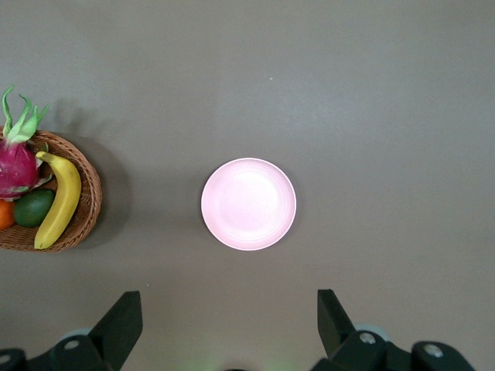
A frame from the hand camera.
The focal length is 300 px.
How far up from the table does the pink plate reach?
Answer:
1.8 centimeters
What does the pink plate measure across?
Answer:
19.5 centimeters
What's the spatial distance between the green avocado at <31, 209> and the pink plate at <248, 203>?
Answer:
43.0 centimeters
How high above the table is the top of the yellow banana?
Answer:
8.7 centimeters
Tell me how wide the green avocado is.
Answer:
5.9 centimeters
